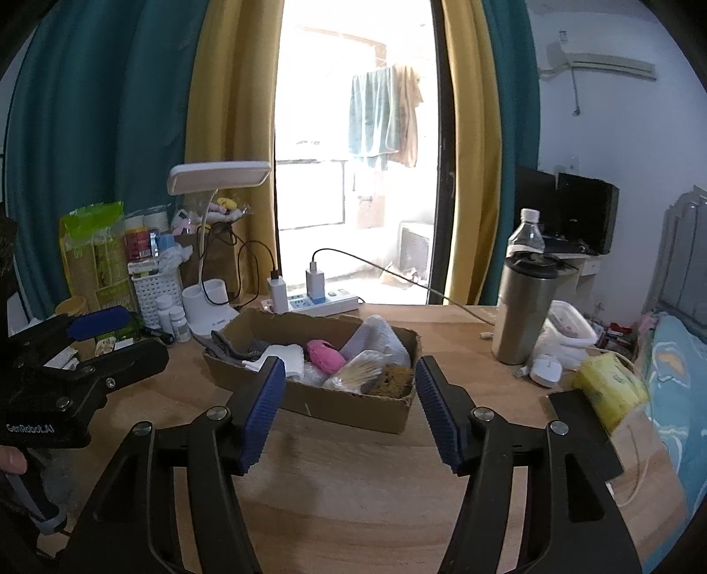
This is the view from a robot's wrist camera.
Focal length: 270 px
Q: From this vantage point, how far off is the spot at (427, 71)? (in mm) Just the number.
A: 1297
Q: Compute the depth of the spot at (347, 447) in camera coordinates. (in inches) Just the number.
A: 10.1
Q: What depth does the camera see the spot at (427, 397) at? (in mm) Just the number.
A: 99
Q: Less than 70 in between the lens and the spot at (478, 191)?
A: Yep
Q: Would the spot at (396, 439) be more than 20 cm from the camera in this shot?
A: Yep
